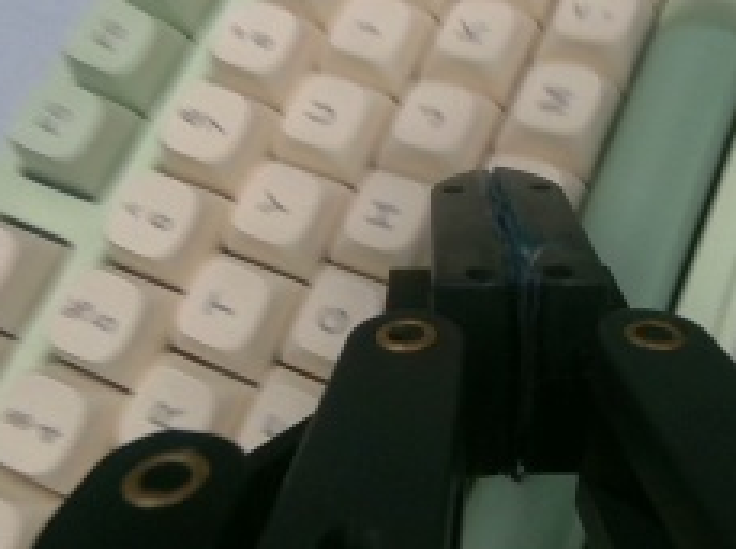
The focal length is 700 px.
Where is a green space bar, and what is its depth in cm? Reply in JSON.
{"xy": [673, 126], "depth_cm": 11.2}
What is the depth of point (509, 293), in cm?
8.4
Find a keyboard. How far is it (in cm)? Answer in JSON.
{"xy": [342, 43], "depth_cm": 12.6}
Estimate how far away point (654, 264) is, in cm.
10.5
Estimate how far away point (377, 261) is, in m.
0.11
